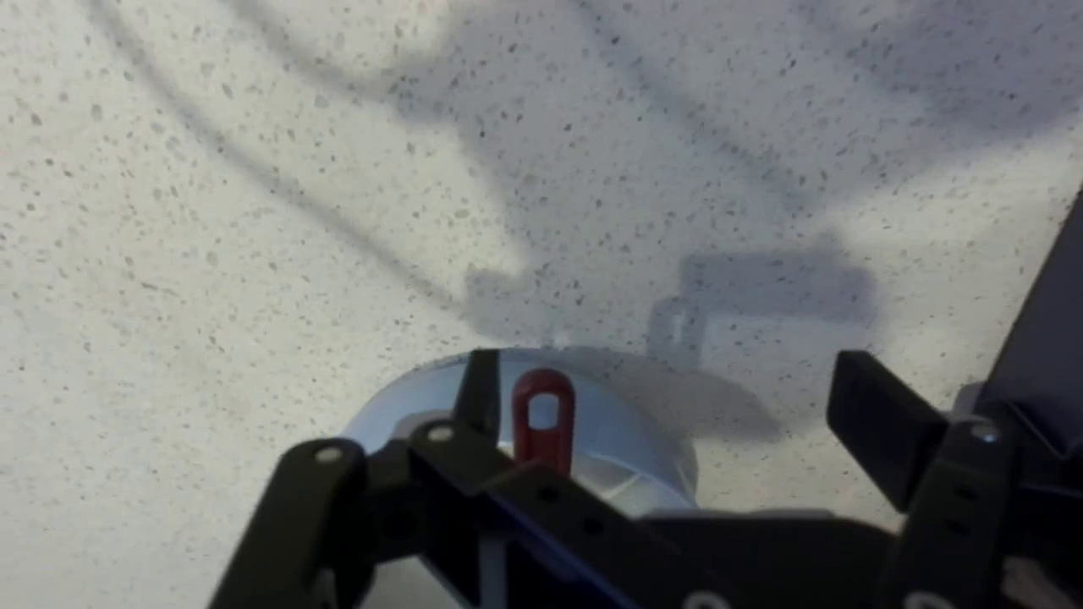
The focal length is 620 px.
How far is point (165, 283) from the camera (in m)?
0.234
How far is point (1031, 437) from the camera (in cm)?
26.2
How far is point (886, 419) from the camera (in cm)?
13.5
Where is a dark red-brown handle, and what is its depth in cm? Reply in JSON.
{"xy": [543, 445], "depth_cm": 19.4}
